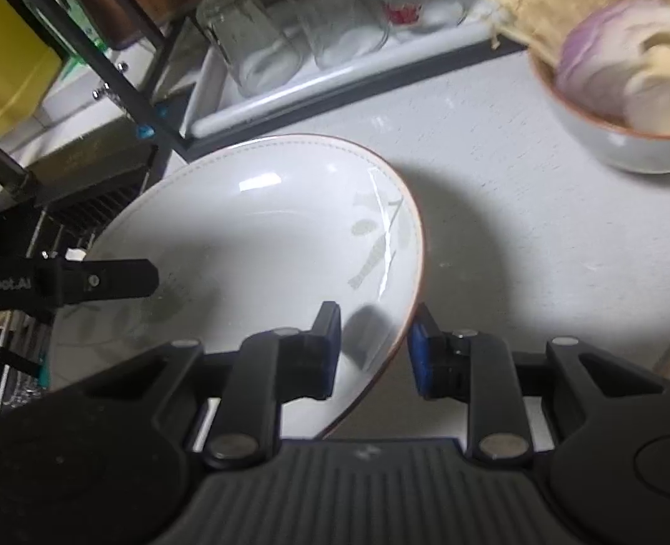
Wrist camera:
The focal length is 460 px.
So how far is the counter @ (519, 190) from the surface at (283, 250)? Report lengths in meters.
0.130
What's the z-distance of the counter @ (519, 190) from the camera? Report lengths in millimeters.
234
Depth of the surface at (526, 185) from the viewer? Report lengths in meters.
0.233
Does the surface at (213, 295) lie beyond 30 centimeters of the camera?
No.
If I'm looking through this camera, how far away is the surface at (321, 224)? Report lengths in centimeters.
20.0
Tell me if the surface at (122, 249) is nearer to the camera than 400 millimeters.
Yes.
